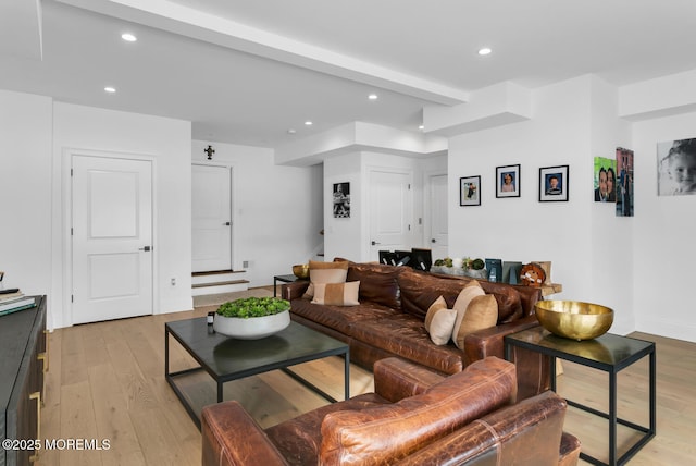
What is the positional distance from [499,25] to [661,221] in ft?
9.55

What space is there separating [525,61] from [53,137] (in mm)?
5028

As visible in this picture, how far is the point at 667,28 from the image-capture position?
2957 mm

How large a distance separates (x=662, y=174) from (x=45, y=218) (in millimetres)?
6594

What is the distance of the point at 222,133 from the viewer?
6316 millimetres

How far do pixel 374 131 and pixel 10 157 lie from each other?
14.0 feet

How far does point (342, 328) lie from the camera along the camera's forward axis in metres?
3.38

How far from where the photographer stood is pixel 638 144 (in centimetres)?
441

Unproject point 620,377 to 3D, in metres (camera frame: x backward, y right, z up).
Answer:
(-3.13, 2.10, -1.11)

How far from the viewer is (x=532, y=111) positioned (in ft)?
13.9

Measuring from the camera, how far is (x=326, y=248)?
280 inches

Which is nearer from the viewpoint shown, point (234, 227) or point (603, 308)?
point (603, 308)

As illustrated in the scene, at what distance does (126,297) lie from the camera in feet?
16.9

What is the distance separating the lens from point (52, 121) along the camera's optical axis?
4.60 meters

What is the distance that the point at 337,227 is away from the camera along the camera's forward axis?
22.4 ft

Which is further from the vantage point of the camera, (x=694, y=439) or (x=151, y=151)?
(x=151, y=151)

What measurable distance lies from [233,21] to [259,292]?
4.82m

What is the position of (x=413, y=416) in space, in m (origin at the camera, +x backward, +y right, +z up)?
(-1.04, 0.17, -0.47)

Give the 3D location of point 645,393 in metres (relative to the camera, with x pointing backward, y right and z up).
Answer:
(-2.84, 2.08, -1.12)

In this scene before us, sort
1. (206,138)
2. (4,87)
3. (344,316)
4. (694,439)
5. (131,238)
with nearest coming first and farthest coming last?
(694,439) → (344,316) → (4,87) → (131,238) → (206,138)

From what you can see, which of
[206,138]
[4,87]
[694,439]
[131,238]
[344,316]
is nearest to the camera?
[694,439]

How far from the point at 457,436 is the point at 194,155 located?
675 centimetres

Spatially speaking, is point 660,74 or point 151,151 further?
point 151,151
